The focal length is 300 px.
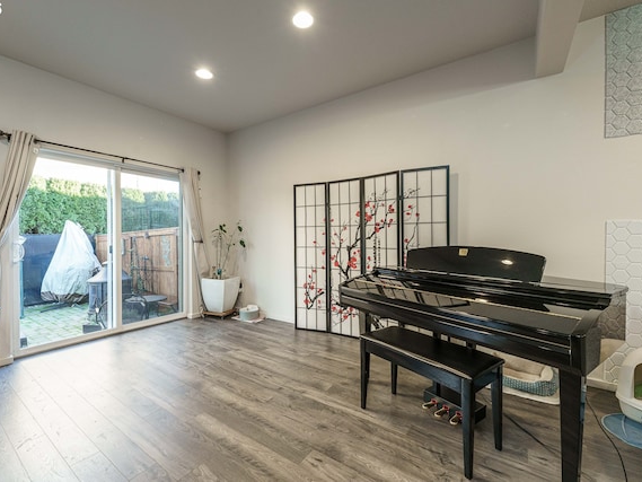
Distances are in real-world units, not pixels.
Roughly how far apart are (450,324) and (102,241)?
149 inches

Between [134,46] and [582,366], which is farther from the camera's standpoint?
[134,46]

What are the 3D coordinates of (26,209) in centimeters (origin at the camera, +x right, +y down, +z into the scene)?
(-293, -31, 283)

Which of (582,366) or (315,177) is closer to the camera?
(582,366)

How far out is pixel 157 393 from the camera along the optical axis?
2.18m

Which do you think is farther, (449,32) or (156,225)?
(156,225)

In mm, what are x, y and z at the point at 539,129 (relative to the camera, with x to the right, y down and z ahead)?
(1818, -932, 2529)

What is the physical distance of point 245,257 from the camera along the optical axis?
455 cm

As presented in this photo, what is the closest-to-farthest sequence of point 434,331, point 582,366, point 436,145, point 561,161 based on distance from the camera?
point 582,366, point 434,331, point 561,161, point 436,145

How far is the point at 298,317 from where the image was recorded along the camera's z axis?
3.86 meters

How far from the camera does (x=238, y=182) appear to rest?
4.64m

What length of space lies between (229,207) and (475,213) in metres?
3.55

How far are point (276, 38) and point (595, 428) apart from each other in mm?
3528

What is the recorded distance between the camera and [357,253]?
3.44 meters

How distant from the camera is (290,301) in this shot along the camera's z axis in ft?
13.3

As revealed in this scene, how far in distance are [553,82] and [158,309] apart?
16.2ft

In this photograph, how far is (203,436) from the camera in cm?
172

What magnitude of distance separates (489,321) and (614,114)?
2.12 metres

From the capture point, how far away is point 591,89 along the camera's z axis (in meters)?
2.34

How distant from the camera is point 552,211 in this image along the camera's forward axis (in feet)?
8.18

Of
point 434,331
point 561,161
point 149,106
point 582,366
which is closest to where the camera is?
point 582,366

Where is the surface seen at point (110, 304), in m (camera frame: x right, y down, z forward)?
(-2.56, 0.76, 3.47)

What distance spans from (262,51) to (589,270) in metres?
3.24
